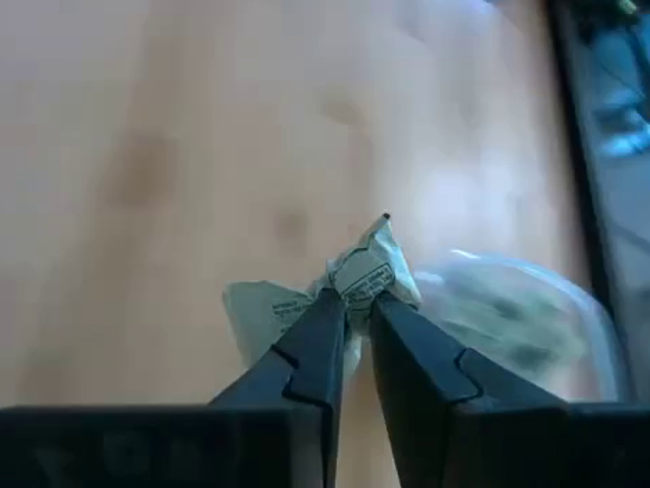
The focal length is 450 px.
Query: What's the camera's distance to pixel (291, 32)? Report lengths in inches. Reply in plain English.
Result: I'd estimate 9.3 inches.
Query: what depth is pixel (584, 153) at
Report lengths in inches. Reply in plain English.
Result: Roughly 16.2 inches from the viewpoint.
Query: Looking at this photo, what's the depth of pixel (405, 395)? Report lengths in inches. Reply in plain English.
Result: Looks like 3.0 inches.
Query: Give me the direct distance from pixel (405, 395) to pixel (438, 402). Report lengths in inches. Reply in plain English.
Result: Approximately 0.6 inches.
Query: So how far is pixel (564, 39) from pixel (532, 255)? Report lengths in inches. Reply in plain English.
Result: Best guess: 10.8 inches.
